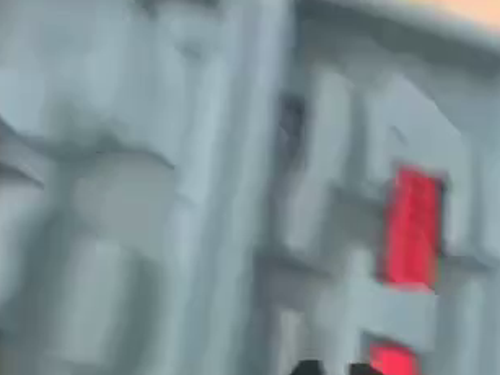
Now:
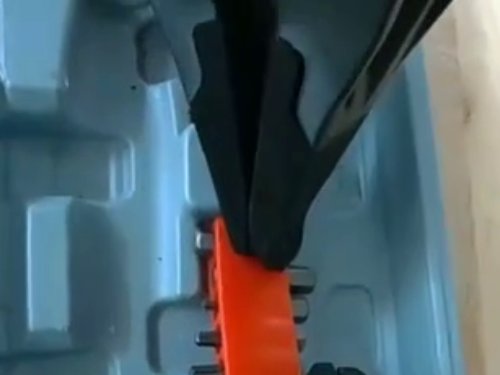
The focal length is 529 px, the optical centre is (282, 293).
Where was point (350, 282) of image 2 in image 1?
out of view
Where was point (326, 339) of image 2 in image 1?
out of view
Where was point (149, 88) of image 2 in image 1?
[354, 250]
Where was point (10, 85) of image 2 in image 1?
[286, 244]
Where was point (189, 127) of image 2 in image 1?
[378, 286]
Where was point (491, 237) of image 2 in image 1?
out of view
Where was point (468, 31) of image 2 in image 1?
out of view
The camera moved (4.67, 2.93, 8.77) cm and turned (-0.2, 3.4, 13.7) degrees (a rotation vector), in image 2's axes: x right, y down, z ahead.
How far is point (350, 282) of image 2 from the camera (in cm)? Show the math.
Match in image 1: out of view, so can't triangulate
Estimated depth ≈ 14.8 cm
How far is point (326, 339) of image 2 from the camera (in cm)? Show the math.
Match in image 1: out of view, so can't triangulate
Estimated depth ≈ 14.4 cm
